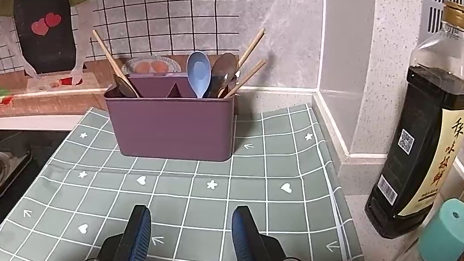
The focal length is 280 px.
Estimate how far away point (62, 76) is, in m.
0.549
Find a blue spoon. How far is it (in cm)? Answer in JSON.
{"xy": [198, 62], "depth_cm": 37.4}
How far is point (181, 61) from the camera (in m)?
0.491
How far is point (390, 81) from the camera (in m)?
0.248
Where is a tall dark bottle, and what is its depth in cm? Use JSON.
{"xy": [410, 198], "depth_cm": 21.9}
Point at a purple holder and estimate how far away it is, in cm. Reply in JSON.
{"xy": [168, 123], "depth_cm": 38.8}
